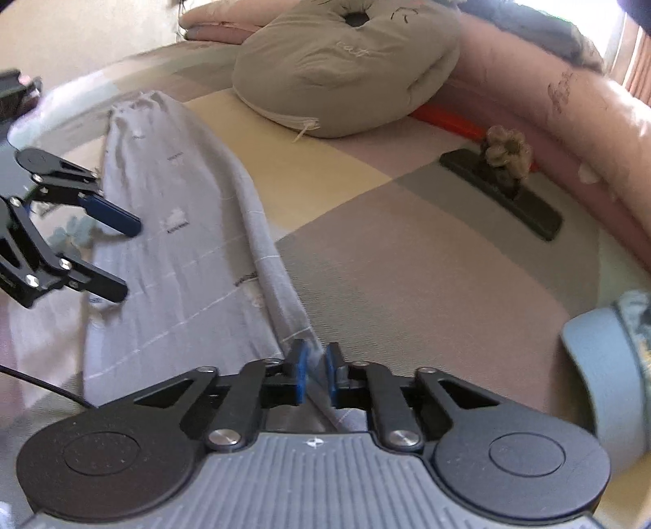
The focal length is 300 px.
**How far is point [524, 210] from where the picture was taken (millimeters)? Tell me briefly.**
The camera is separated from point [524, 210] by 263 millimeters.

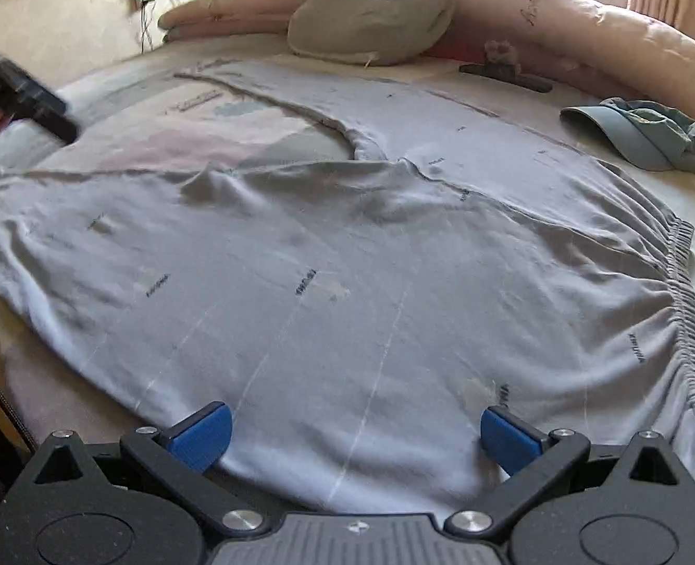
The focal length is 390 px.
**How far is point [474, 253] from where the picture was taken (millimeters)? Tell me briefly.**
The camera is separated from point [474, 253] by 214 millimeters.

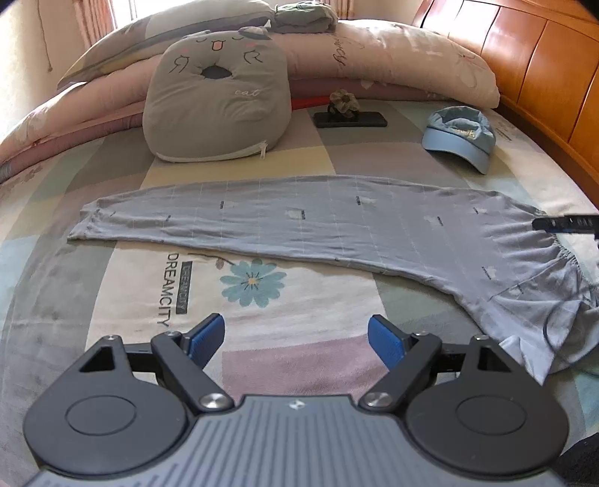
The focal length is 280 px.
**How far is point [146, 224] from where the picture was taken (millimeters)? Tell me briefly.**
The camera is separated from point [146, 224] by 369 millimeters.

